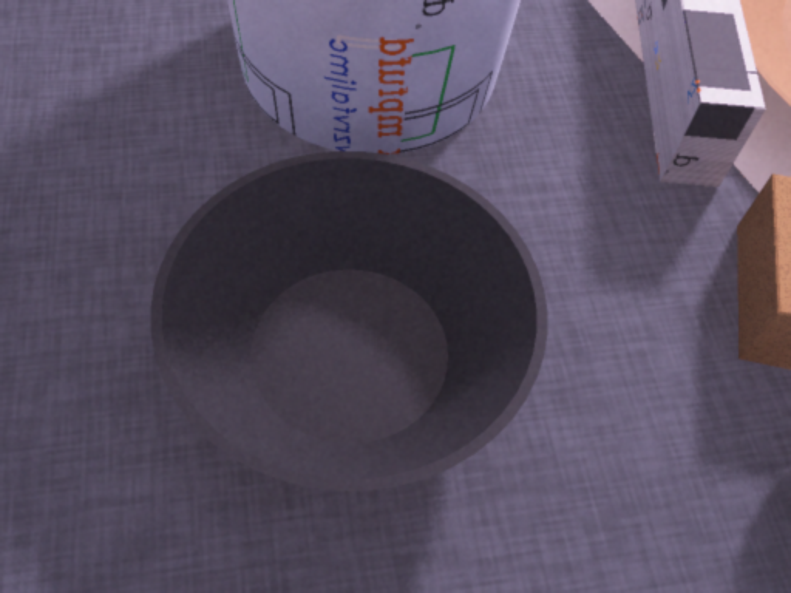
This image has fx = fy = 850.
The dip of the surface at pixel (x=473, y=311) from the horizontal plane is 54°.
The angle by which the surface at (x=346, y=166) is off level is 54°.
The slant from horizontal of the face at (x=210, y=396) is 55°.
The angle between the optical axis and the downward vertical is 32°.
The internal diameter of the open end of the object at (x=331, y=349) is 5.2 inches.
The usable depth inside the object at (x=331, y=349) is 1.5 inches.
